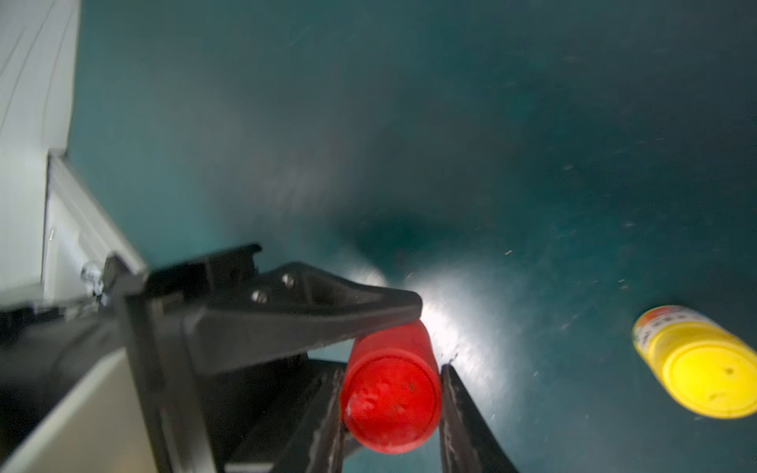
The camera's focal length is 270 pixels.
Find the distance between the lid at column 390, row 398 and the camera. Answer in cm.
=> ~8.1 centimeters
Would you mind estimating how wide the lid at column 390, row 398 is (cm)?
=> ~2.9 centimeters
